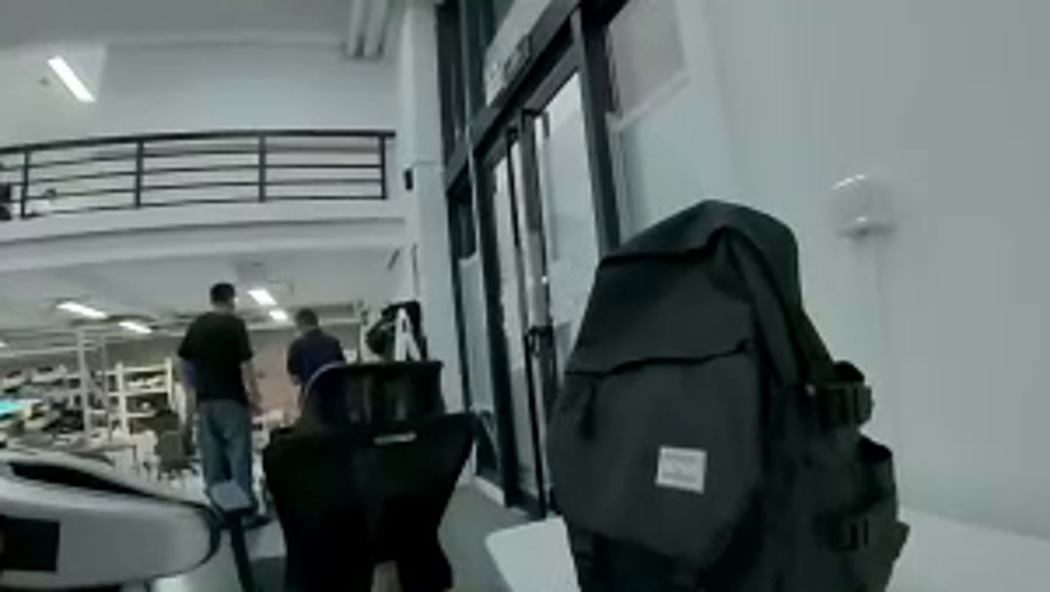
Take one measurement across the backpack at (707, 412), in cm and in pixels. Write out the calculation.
Real size: about 30.6 cm
Opposite edges: (561, 379), (889, 454)
Size in the image = sqrt((889 - 561)^2 + (454 - 379)^2) = 336 px
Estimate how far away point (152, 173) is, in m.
4.43
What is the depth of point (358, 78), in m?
5.19
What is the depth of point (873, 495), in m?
0.38
